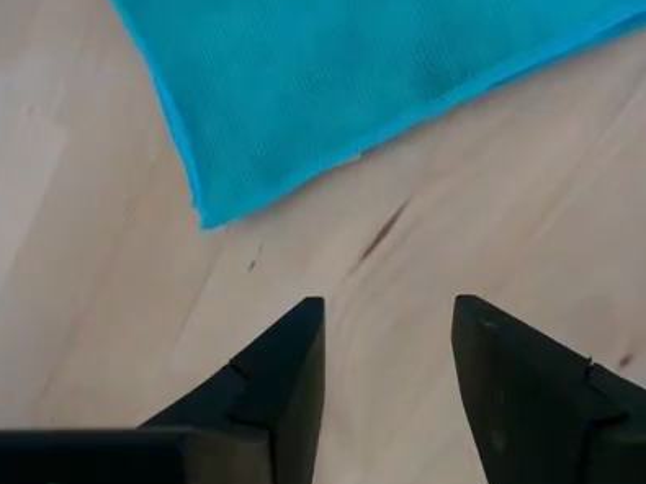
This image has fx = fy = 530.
> How far is the spot at pixel column 448, row 309 from me, looking through this camera?
[A] 12.1 centimeters [B] 18.2 centimeters
[B]
> closer one? the spot at pixel column 7, row 417 / the spot at pixel column 169, row 375
[A] the spot at pixel column 7, row 417 [B] the spot at pixel column 169, row 375
[B]
> how far apart the spot at pixel column 7, row 417 and the spot at pixel column 156, row 309
[A] 10.6 centimeters [B] 17.7 centimeters
[A]
> What is the true 3D distance from the spot at pixel column 169, row 375 to the spot at pixel column 102, row 20?
[A] 71.2 centimeters [B] 15.6 centimeters [C] 33.4 centimeters
[B]
> what is distance of the spot at pixel column 185, row 167 to the camera
[A] 20.9 centimeters [B] 31.1 centimeters
[A]
> From this vantage point, how far off is the spot at pixel column 85, row 210?
[A] 42.7 centimeters [B] 76.6 centimeters [C] 23.8 centimeters
[C]
